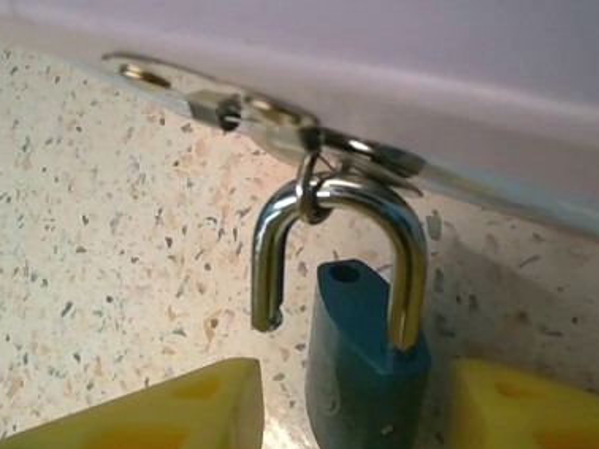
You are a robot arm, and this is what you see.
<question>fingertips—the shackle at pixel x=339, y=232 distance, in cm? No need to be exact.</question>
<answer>3 cm.</answer>
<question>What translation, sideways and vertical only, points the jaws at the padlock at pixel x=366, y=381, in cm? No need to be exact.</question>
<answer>Right by 0 cm, up by 1 cm.</answer>
